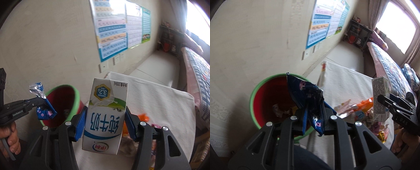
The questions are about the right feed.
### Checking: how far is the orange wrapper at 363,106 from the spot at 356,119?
My estimate is 5.8 centimeters.

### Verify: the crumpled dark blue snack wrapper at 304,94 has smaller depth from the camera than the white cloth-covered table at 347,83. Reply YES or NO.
YES

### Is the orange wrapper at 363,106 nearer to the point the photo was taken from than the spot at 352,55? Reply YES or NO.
YES

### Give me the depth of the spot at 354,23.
I'd estimate 165.4 centimeters.

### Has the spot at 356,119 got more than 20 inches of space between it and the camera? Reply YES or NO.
NO

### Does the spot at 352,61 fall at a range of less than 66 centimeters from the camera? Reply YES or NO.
NO

